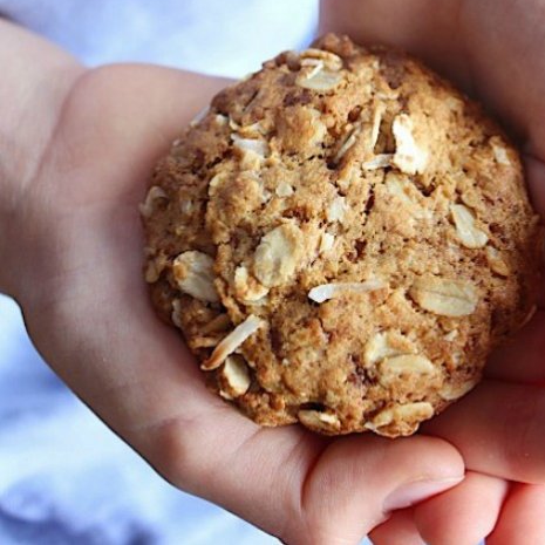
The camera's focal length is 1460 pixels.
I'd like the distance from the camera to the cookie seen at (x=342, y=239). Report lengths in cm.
24.3cm

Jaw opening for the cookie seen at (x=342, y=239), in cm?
6.7cm

